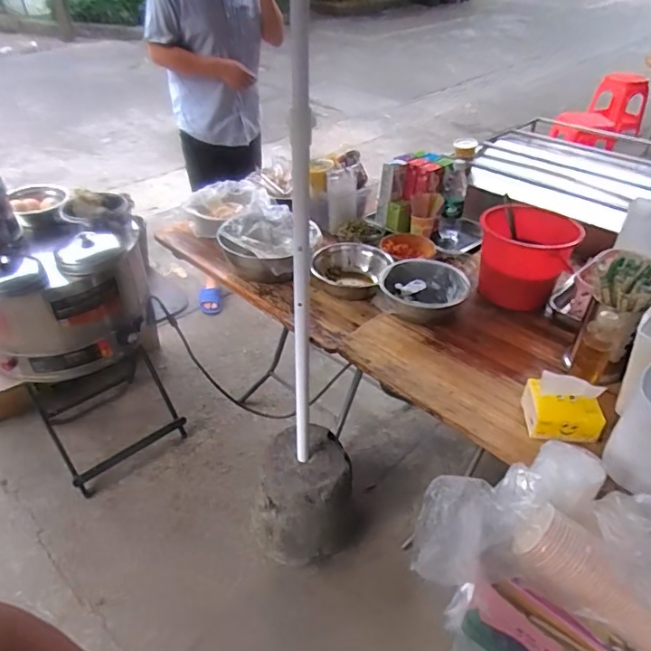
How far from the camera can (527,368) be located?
1031 millimetres

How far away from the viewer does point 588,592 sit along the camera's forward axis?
0.585 metres

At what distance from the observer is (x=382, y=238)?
1401 millimetres

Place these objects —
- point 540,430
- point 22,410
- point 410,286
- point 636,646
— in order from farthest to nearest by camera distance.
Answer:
point 22,410 > point 410,286 > point 540,430 > point 636,646

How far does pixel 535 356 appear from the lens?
1.078 meters

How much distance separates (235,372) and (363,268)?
2.775ft

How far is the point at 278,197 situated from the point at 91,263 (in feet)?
1.978

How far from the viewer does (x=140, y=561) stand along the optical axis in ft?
4.697

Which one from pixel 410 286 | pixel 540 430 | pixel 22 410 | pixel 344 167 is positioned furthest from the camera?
pixel 22 410

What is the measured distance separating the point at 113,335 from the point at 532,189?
131.8cm

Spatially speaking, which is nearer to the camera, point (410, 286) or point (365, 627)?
point (410, 286)

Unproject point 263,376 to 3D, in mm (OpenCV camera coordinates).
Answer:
(-233, 192, 1912)

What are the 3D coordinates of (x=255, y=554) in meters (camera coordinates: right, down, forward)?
(-0.200, 0.654, 1.453)

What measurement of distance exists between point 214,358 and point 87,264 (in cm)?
88.7

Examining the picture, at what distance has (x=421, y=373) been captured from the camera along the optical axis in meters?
1.014

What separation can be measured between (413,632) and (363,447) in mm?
605

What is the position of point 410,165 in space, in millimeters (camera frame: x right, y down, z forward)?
(237, -447, 1426)

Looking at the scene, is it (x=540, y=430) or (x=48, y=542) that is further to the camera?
(x=48, y=542)

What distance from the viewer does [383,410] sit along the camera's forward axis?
185.8cm

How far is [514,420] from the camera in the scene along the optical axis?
914 mm

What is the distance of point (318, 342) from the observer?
3.688 ft

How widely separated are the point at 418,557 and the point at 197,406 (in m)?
1.339

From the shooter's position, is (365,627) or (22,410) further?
(22,410)
